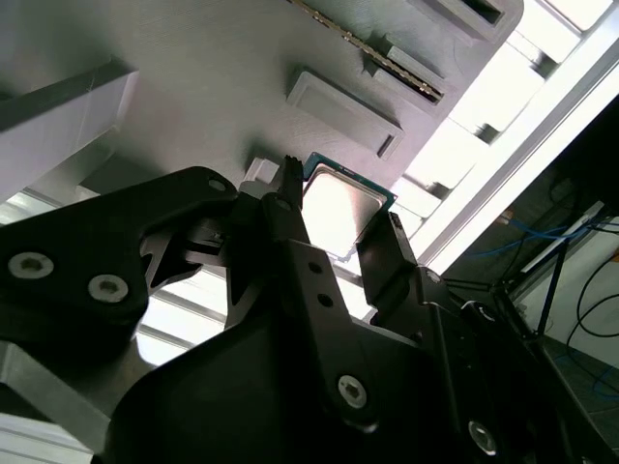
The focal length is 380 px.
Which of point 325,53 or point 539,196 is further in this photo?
point 539,196

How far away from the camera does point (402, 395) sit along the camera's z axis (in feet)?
0.246

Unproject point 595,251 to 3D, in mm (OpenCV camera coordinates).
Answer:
(842, 64, 1111)

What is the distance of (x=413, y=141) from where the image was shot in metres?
0.199

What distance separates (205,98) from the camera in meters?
0.188

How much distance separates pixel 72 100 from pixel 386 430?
0.482 feet

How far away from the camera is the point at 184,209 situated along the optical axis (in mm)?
96

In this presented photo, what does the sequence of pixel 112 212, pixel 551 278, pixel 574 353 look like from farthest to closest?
1. pixel 574 353
2. pixel 551 278
3. pixel 112 212

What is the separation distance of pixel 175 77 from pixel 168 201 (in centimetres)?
11.3

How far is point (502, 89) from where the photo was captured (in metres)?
0.193

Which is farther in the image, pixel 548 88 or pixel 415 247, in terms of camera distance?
pixel 415 247

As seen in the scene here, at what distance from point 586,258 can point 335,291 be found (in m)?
1.325

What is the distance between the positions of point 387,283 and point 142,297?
0.283 ft

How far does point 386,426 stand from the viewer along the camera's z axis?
66 millimetres

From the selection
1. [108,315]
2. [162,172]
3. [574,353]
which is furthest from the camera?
[574,353]

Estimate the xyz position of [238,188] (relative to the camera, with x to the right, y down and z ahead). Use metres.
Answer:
(-0.039, -0.023, 0.215)

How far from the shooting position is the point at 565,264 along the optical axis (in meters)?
1.140

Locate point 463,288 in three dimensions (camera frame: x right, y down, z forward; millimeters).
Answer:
(521, 197, 1281)

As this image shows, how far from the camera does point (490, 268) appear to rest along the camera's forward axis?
131.3 centimetres

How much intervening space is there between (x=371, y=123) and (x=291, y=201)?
84mm

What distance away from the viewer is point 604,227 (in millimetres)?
1049

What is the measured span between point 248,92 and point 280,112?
19 millimetres

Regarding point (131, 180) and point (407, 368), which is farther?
point (131, 180)
